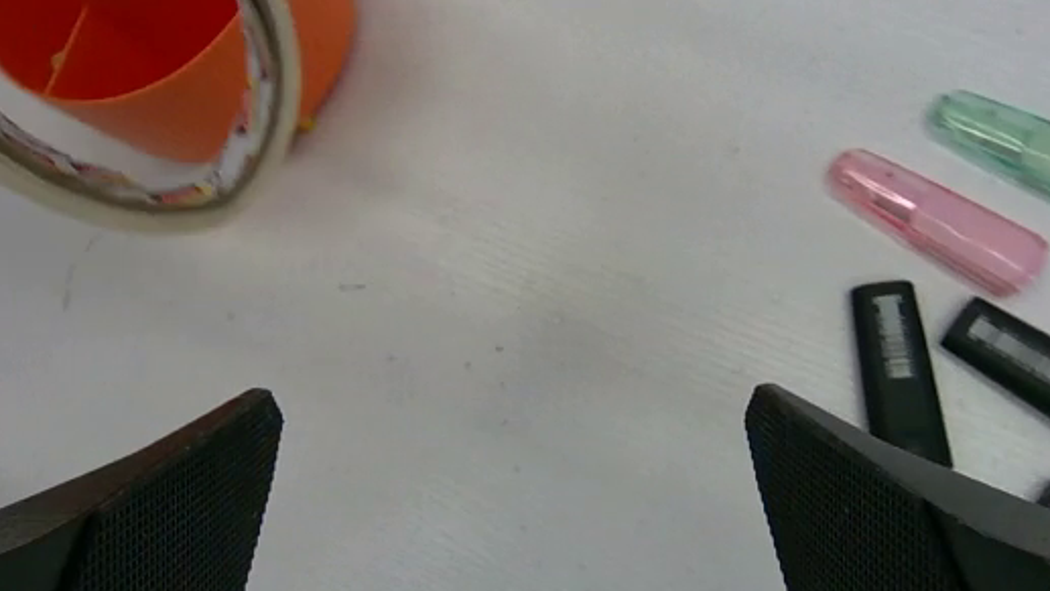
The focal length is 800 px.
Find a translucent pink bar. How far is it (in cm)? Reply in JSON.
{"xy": [939, 222], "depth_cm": 31.0}
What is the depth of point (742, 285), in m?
0.333
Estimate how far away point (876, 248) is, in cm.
32.5
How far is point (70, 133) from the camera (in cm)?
43.0
